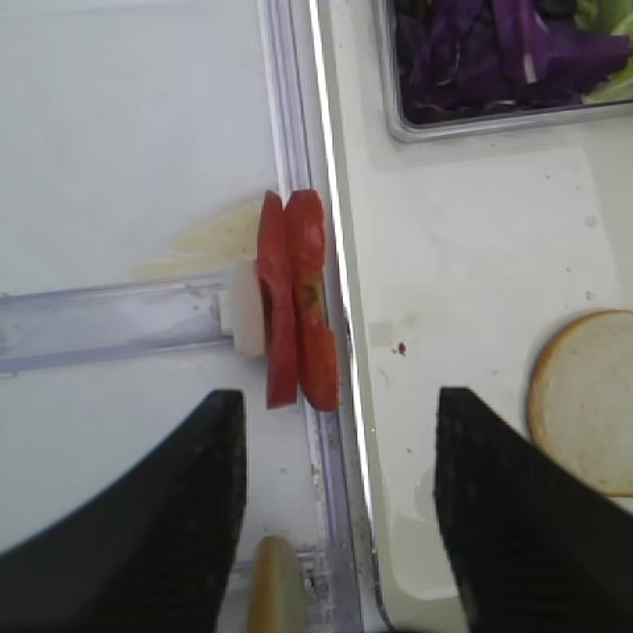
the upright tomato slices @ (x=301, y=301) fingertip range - 5 inches
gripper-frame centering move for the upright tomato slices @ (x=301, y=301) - left by 1 inch, then down by 1 inch
